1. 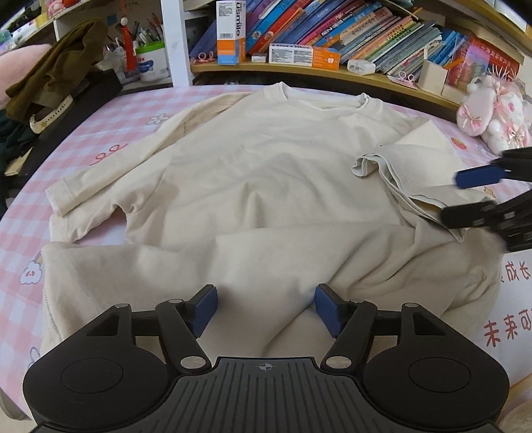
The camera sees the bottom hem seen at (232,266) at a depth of 15.4 centimeters.
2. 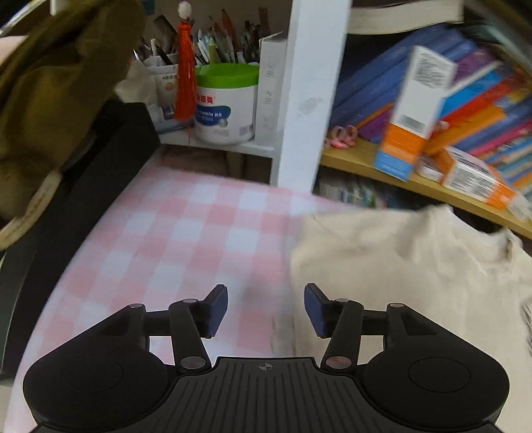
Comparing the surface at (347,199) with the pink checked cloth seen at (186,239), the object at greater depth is the surface at (347,199).
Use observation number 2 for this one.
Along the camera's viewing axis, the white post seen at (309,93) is 20.8 centimeters out.
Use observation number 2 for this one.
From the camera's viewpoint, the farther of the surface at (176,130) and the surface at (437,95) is the surface at (176,130).
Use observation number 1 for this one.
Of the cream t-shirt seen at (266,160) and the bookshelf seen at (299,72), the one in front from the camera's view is the cream t-shirt.
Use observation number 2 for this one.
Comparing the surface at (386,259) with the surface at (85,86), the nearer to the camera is the surface at (85,86).
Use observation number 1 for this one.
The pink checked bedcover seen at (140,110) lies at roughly 37.9 centimeters from the camera.
